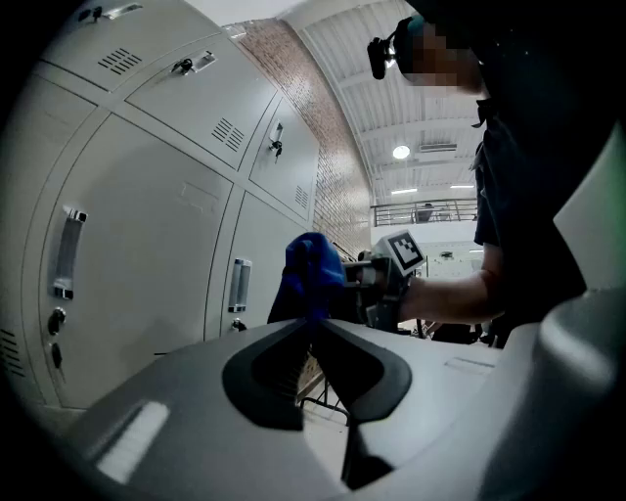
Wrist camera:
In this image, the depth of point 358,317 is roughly 0.210 m.
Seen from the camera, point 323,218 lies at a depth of 1.654 m.
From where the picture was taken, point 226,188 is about 0.253 m away.
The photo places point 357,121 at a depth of 3.201 m.
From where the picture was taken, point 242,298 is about 0.277 m away.
